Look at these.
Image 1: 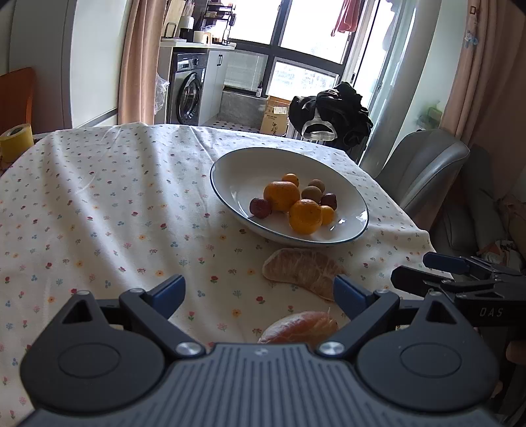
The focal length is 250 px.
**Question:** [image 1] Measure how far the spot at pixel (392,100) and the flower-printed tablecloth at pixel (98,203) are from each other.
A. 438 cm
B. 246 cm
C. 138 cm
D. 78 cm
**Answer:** C

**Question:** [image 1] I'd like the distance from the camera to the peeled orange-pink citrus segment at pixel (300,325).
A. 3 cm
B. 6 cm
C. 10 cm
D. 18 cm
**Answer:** D

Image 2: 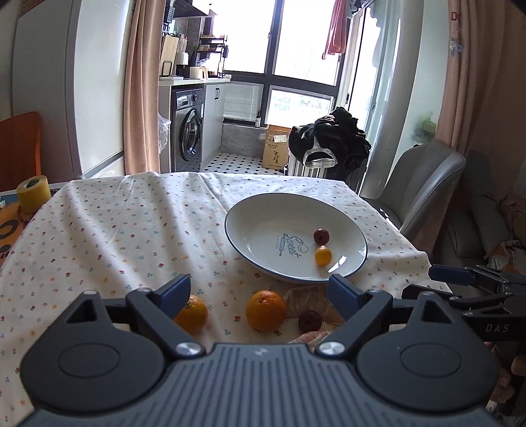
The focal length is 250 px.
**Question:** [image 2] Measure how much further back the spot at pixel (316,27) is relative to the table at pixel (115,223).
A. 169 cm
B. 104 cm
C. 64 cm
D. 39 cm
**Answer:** A

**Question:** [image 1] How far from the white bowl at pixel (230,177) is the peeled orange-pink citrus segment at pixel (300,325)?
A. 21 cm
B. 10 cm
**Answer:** A

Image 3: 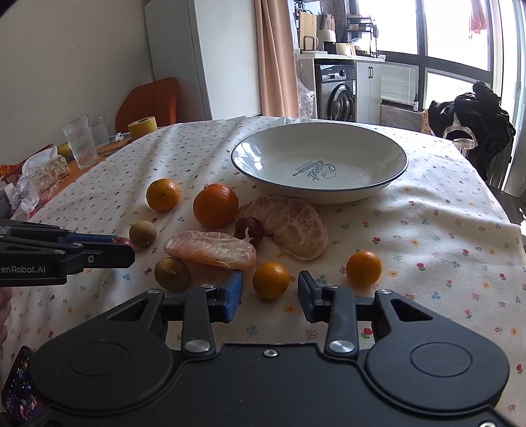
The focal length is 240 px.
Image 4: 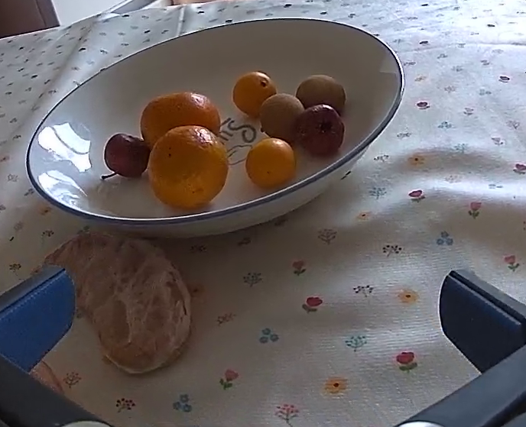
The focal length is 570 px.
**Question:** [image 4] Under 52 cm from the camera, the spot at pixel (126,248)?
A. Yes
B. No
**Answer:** A

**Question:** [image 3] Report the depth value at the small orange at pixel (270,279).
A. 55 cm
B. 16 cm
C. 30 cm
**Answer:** B

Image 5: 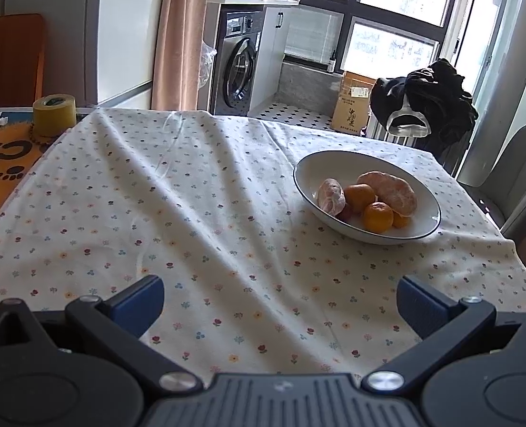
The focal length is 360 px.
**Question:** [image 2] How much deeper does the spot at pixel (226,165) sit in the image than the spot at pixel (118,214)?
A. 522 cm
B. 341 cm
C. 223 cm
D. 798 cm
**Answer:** C

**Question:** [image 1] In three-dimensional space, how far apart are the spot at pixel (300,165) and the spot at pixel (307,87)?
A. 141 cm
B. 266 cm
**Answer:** B

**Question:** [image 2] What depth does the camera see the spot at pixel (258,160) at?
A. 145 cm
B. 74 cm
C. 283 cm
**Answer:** C

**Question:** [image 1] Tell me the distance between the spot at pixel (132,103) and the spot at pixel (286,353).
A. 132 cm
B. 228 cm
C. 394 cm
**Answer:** A

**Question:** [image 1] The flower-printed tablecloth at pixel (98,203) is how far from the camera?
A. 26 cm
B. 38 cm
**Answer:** A

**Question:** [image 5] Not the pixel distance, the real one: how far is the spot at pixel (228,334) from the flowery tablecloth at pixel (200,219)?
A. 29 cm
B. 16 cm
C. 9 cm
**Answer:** B

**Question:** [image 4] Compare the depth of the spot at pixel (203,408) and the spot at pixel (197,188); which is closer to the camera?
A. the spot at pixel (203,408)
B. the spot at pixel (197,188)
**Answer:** A

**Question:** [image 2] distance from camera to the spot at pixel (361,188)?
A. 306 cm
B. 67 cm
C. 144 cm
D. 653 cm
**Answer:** C

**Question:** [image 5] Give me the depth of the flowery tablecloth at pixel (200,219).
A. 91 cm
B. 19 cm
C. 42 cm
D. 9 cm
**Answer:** C

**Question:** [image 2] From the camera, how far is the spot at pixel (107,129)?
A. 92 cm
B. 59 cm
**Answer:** A

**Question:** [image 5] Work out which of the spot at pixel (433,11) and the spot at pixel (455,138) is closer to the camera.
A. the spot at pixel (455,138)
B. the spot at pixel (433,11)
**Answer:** A

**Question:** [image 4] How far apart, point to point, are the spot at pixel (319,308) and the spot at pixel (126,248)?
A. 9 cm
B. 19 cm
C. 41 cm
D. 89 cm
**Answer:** A

